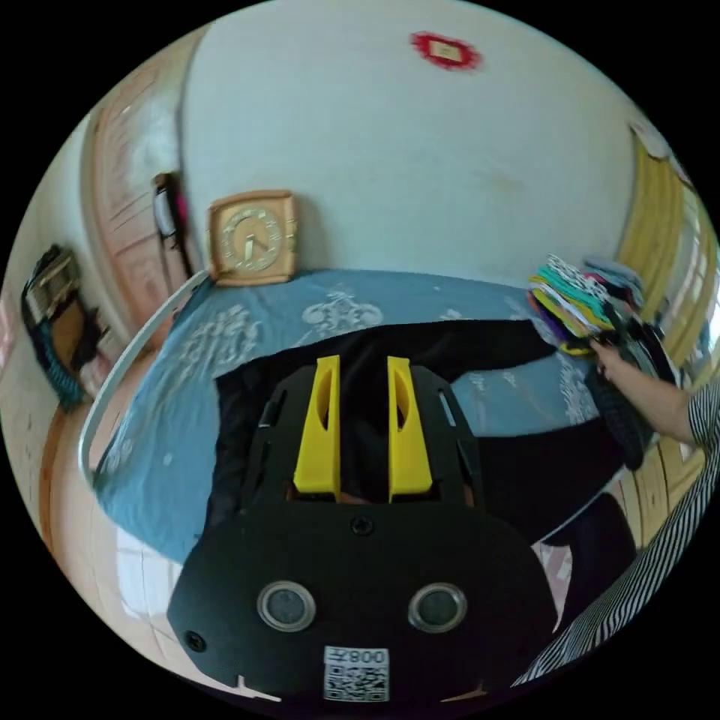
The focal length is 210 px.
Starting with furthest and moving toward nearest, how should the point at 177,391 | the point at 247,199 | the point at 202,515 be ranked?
the point at 247,199, the point at 177,391, the point at 202,515

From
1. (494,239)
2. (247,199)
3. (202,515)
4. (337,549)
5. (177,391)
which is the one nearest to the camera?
(337,549)

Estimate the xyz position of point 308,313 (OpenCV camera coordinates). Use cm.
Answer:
(-17.1, -16.7, 62.9)

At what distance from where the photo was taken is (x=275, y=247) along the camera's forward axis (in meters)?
0.69

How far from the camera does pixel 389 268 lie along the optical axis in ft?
2.81

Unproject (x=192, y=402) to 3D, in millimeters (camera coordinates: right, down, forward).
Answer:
(-402, 83, 392)

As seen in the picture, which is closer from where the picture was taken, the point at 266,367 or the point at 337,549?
the point at 337,549

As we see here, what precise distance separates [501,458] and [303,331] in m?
0.58

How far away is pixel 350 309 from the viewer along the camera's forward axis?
25.60 inches

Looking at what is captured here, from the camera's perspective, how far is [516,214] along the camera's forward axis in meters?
0.64

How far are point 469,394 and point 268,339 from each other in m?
0.54

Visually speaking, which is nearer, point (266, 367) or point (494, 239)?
point (266, 367)

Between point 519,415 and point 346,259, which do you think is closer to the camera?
point 519,415

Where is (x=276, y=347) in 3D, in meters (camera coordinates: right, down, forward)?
(-0.230, -0.051, 0.526)

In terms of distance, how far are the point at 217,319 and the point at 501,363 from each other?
89.5cm

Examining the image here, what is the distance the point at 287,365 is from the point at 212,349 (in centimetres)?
26.9

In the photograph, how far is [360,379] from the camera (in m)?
0.45

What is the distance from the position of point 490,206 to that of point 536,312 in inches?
20.22

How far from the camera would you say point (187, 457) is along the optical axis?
1.012ft

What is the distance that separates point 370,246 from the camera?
0.78 metres

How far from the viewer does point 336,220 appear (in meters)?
0.70

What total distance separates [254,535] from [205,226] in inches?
43.65

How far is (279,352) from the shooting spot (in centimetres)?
48.9
